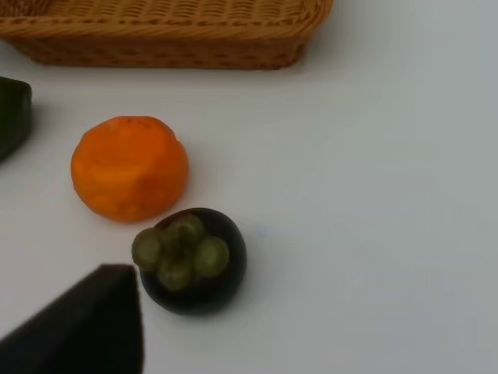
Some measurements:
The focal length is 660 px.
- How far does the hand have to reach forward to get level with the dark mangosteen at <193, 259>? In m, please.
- 0.220 m or so.
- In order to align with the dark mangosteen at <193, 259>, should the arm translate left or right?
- My answer: left.
